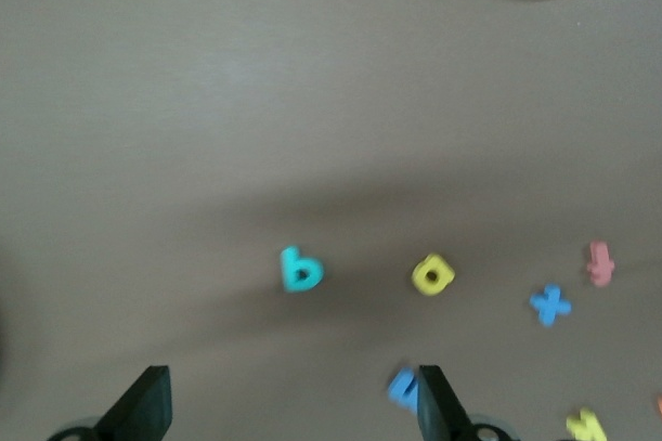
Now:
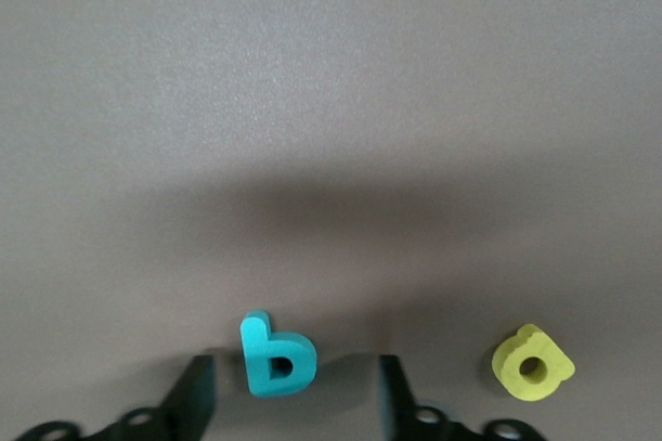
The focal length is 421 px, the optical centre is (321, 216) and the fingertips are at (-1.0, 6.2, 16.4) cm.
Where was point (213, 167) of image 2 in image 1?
[264, 183]
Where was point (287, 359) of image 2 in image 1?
[306, 271]
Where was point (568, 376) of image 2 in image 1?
[451, 280]
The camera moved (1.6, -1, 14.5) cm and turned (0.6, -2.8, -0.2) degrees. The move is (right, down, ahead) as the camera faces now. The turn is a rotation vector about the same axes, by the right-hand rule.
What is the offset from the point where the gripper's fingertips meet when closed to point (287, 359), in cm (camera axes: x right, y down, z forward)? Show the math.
Match in image 1: (306, 271)
Lens distortion: small
With the camera's turn undone = (306, 271) rotated by (-0.6, 2.8, 0.2) degrees = (326, 275)
Parallax in y = 275 - 359 = -84 px
Pixels from centre = 275 - 216 = 59 px
Depth = (focal length * move down - pixels from centre * move ahead) / parallax = (421 * (-1) - 59 * 14.5) / (-84) = (-421 - 855.5) / (-84) = -1276.5 / (-84) = 15.2 cm
Right of the camera = (x - centre x) * depth / focal length = (287 - 321) * 15.2 / 421 = -1.2 cm
Down from the camera = (y - centre y) * depth / focal length = (359 - 216) * 15.2 / 421 = 5.2 cm
Offset = (right, down, depth) - fingertips = (-1.2, 5.2, 15.2) - (-1.0, 6.2, 16.4) = (-0.2, -1.0, -1.2) cm
Would closing now pinch that exact spot? maybe
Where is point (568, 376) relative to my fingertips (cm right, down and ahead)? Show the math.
Match in image 1: (451, 280)
Lens distortion: small
With the camera's turn undone = (451, 280) rotated by (-0.6, 2.8, 0.2) degrees = (474, 286)
Parallax in x = 474 - 568 = -94 px
Pixels from centre = 474 - 321 = 153 px
Depth = (focal length * move right - pixels from centre * move ahead) / parallax = (421 * 1.6 - 153 * 14.5) / (-94) = (673.6 - 2218.5) / (-94) = -1544.9 / (-94) = 16.4 cm
Right of the camera: about 9.7 cm
Down from the camera: about 6.4 cm
Offset = (right, down, depth) - fingertips = (9.7, 6.4, 16.4) - (-1.0, 6.2, 16.4) = (10.7, 0.2, 0.0) cm
Would closing now pinch that exact spot? no
